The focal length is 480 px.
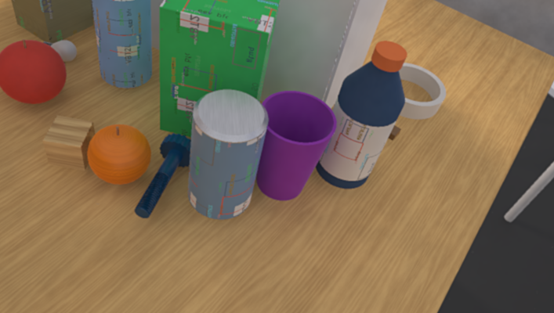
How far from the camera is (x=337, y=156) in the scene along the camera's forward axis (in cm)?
51.3

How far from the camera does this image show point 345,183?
536mm

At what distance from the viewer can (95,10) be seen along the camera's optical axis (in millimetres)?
514

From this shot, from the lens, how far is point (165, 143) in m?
0.50

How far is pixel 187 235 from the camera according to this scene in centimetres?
46.6

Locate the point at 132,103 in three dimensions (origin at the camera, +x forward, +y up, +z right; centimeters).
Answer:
(57.4, 6.4, -17.3)

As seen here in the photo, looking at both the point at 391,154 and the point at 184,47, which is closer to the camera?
the point at 184,47

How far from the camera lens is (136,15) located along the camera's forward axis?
51.6cm

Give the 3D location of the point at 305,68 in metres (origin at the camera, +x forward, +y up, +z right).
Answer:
(0.553, 0.101, 0.033)

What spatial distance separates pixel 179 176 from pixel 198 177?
76 mm

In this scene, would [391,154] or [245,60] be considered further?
[391,154]

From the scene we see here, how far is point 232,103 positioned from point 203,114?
0.099ft

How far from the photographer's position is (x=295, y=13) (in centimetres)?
51.6

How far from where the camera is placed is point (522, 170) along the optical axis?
1.78 metres

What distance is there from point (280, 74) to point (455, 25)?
42.3 centimetres

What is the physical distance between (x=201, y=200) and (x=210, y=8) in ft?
0.60
